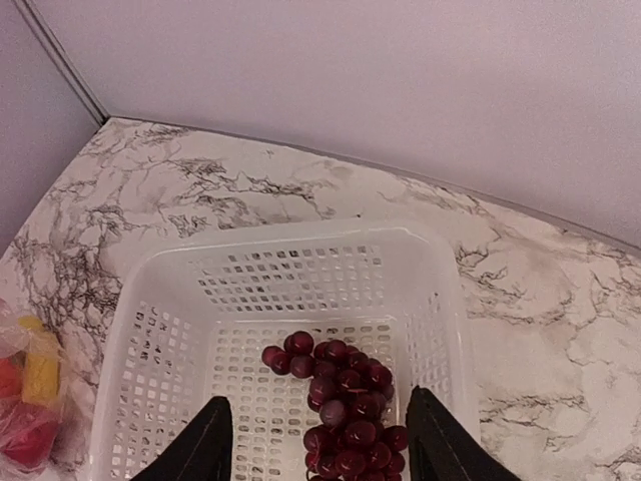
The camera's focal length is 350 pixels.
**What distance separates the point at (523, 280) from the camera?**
About 30 cm.

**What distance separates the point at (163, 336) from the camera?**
About 28 cm.

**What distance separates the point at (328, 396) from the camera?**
About 23 cm.

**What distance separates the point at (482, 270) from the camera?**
About 31 cm.

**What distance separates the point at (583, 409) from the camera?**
About 22 cm.

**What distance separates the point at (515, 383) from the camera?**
About 25 cm.

